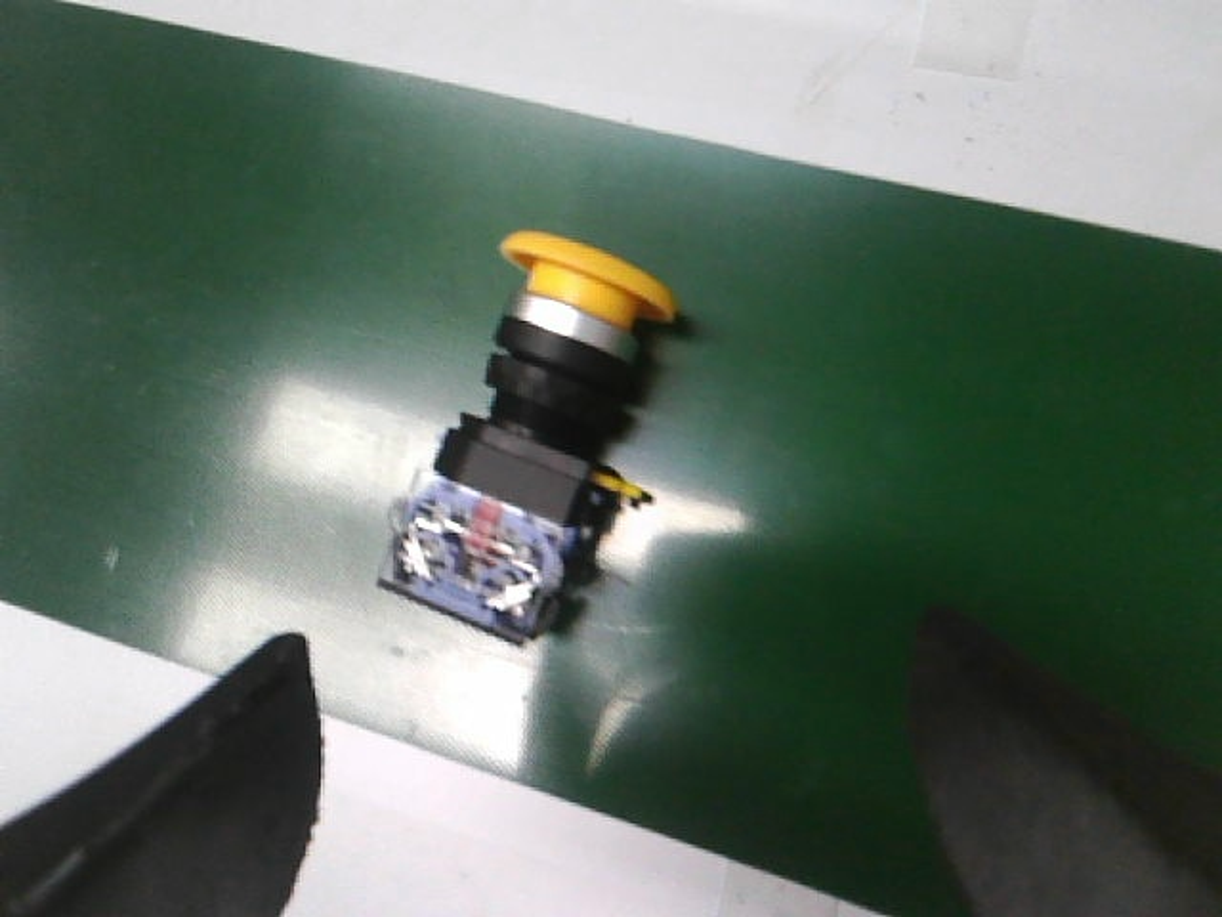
how far away is the yellow cap near 569,272 from the camera in this shot
Reply in plain English.
Answer: Around 17.7 centimeters.
From this photo, how wide is the yellow cap near 569,272? Reply in plain English.
Answer: Roughly 1.1 centimeters.
Measure the yellow cap near 569,272 for me, longest side. Reply in plain English.
Answer: Estimated 3.7 centimeters.
